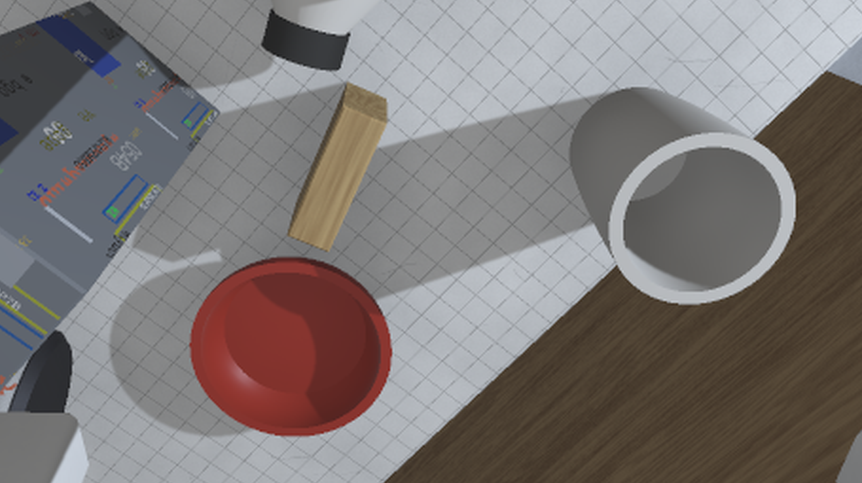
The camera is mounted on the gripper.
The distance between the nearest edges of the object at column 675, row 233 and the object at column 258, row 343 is 3.7 inches.
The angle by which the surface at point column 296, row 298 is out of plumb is 90 deg.
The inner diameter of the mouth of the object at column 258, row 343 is 3.1 inches.
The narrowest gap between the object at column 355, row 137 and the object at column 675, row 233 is 3.0 inches.
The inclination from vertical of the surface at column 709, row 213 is 3 deg.
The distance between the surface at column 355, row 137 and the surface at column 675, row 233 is 5.1 inches.
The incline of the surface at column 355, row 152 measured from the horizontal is 0 deg.
